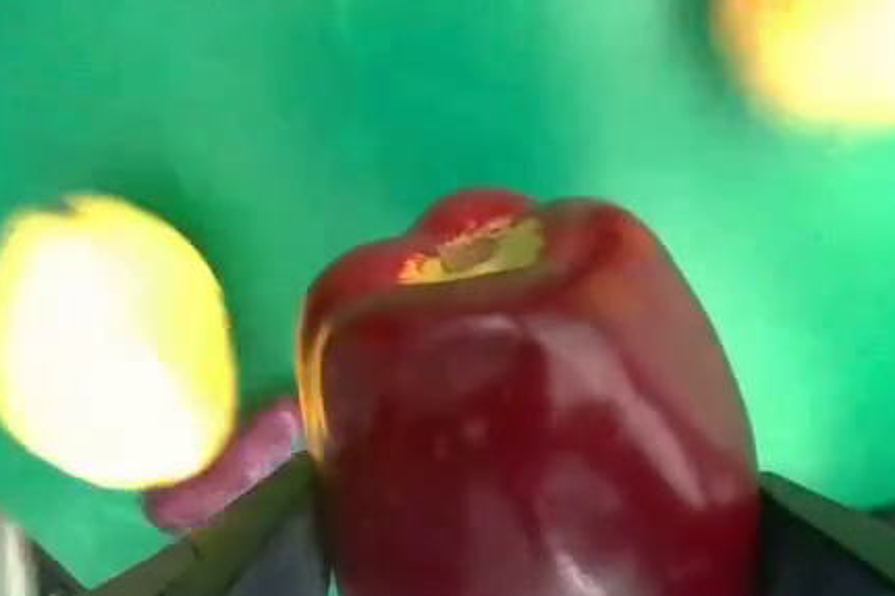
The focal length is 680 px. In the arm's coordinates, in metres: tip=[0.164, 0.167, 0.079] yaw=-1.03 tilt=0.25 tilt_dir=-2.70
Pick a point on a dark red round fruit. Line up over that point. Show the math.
Dark red round fruit: pixel (522, 474)
Where the gripper would land: (558, 488)
Offset right in the image: about -0.007 m
Offset up in the image: about 0.026 m
Image right, in the arm's axes = (cos(yaw), sin(yaw)) = (cos(-1.03), sin(-1.03)) = (0.515, -0.857)
Image up, in the arm's axes = (-sin(yaw), cos(yaw)) = (0.857, 0.515)
Move = offset right * image right + offset up * image up = -0.007 * (0.515, -0.857) + 0.026 * (0.857, 0.515) = (0.019, 0.019) m
Target = tip + move = (0.164, 0.167) + (0.019, 0.019) = (0.183, 0.186) m
Distance to move = sqrt(0.019^2 + 0.019^2) = 0.027 m
Already lined up (within 0.02 m)? 0.027 >= 0.02, so no
